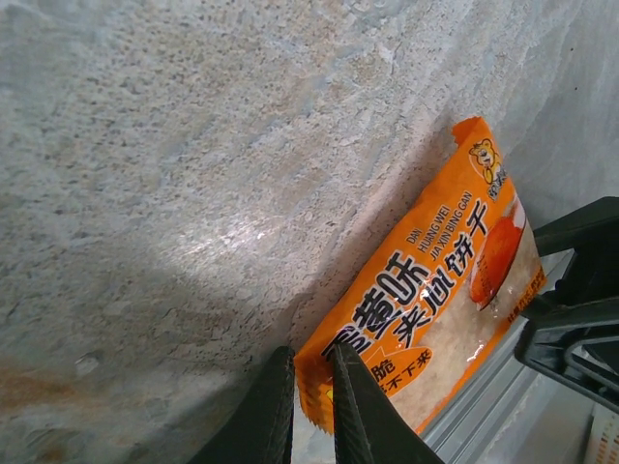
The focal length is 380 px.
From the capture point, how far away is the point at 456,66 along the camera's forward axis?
118mm

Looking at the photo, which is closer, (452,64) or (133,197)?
(133,197)

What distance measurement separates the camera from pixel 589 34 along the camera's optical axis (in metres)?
0.190

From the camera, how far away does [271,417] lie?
61mm

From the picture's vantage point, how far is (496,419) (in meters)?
0.242

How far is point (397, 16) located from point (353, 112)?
2.8 cm

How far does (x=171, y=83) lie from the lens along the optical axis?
63 mm

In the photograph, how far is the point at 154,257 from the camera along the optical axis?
0.068 m

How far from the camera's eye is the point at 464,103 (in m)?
0.126

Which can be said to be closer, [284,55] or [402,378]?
[284,55]

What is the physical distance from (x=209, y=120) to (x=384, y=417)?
0.059m

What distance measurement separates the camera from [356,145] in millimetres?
96

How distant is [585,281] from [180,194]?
0.173 meters

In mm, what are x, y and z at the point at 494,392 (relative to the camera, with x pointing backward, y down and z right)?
(-226, 96, 112)

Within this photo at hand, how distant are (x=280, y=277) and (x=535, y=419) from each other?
324 millimetres

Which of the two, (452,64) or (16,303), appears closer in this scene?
(16,303)

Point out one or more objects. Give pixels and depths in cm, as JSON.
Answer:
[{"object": "packet", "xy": [435, 290], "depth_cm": 10.6}]

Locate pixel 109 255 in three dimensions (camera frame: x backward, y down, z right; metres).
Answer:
(-0.063, 0.004, -0.033)
